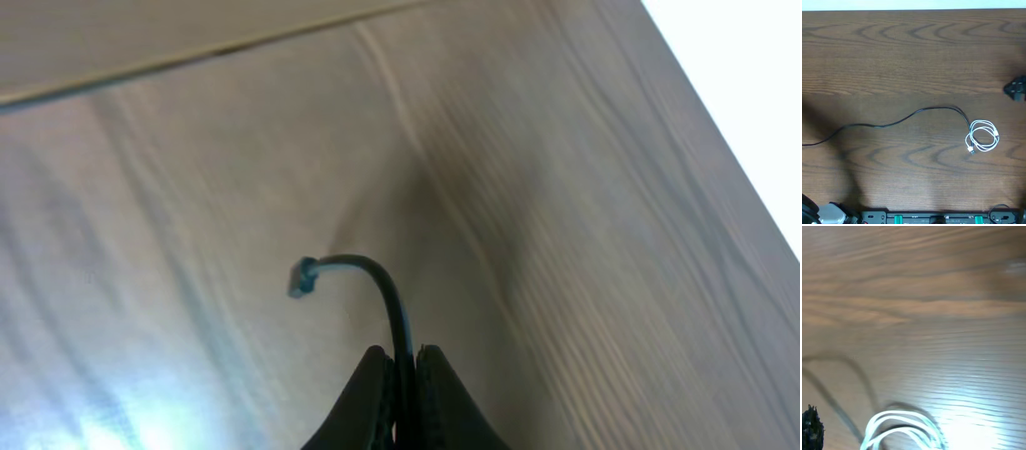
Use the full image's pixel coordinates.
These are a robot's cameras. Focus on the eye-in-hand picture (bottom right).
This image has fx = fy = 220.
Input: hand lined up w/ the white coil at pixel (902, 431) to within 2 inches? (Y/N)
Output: N
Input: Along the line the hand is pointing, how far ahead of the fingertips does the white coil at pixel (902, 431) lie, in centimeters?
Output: 11.2 centimeters
